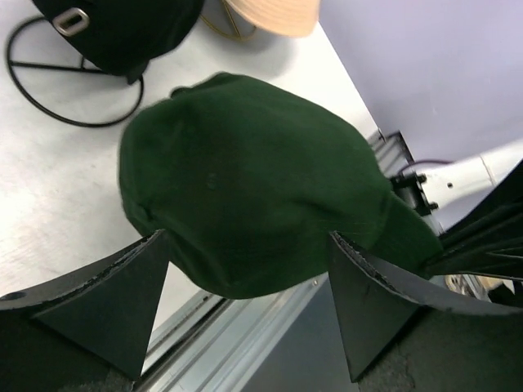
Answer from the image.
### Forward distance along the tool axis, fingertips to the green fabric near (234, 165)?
3.2 cm

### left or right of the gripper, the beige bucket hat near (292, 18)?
right

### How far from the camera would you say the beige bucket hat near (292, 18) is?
44.6 cm

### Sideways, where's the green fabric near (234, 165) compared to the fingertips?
left 0.8 cm

